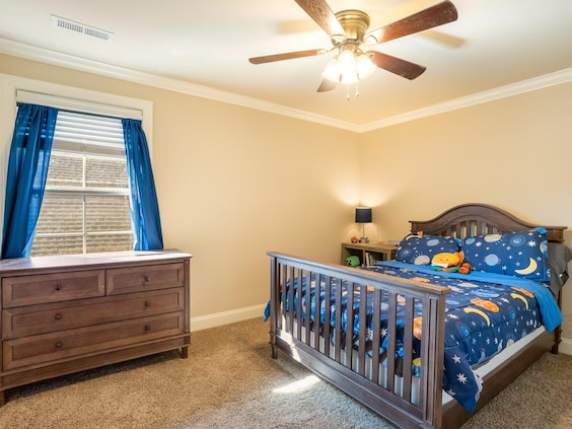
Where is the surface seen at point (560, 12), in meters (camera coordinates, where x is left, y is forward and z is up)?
(-1.62, 1.89, 1.19)

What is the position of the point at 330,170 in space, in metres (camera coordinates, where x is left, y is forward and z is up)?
(-0.59, 4.28, 0.58)

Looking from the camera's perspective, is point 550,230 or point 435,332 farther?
point 550,230

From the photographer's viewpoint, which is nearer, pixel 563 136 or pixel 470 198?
pixel 563 136

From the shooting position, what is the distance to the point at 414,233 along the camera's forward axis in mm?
3745

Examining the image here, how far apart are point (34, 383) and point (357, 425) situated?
2.16 m

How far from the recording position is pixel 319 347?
88.1 inches

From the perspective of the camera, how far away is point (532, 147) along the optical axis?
2955mm

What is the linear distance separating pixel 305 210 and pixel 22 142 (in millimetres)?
2757

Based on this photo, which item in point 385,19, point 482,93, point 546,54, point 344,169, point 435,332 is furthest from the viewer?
point 344,169

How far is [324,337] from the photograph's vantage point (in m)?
2.19

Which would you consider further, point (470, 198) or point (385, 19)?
point (470, 198)

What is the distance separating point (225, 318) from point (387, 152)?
9.36 ft

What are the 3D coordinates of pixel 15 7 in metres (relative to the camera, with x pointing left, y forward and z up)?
(1.62, 2.00, 1.25)

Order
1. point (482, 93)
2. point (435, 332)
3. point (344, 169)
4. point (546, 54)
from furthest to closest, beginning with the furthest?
point (344, 169)
point (482, 93)
point (546, 54)
point (435, 332)

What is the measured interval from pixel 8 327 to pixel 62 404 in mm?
578

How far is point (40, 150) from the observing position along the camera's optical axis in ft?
8.25

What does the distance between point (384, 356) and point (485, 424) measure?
73cm

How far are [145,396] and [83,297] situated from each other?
78 centimetres

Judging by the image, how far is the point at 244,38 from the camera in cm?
227

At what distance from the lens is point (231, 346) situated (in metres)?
2.89

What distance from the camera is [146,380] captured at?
2.33 metres

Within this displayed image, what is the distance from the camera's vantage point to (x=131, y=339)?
2446mm
